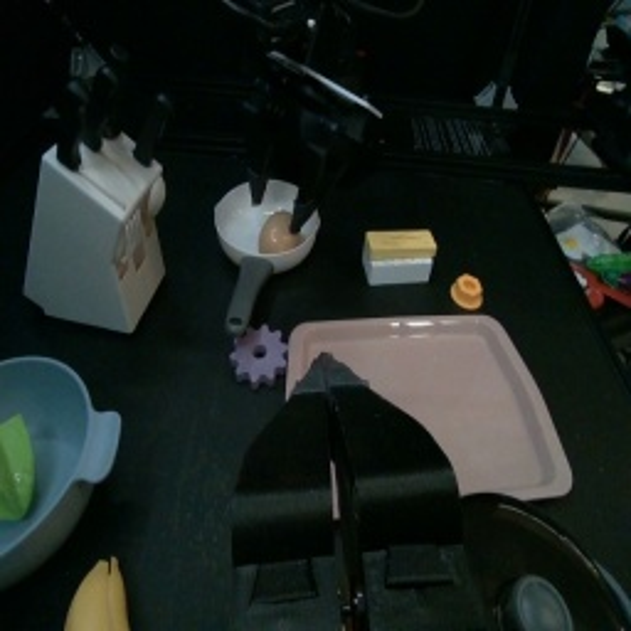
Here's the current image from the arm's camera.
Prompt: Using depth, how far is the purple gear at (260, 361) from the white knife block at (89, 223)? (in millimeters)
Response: 157 millimeters

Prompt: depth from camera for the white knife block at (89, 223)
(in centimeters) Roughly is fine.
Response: 30 centimeters

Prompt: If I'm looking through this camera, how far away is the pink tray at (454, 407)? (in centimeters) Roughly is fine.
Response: 33 centimeters

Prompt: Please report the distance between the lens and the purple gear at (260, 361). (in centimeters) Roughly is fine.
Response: 34 centimeters

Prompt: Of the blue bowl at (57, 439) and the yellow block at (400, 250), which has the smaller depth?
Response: the blue bowl

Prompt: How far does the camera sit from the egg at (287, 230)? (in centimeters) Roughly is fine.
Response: 40 centimeters

